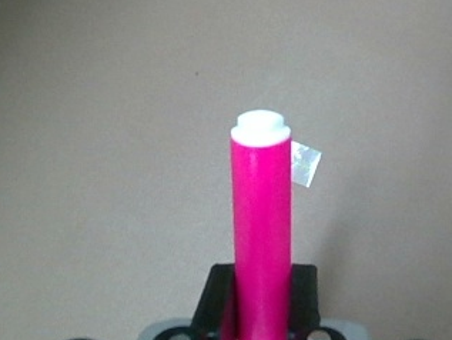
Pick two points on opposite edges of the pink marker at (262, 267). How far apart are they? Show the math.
Actual size ~ 1.4 cm
Edge pixels: (235, 268), (289, 267)
Size in pixels = sqrt((289 - 235)**2 + (268 - 267)**2) = 54 px
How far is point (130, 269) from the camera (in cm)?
32.9
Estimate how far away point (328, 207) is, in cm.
34.0
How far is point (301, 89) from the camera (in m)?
0.365
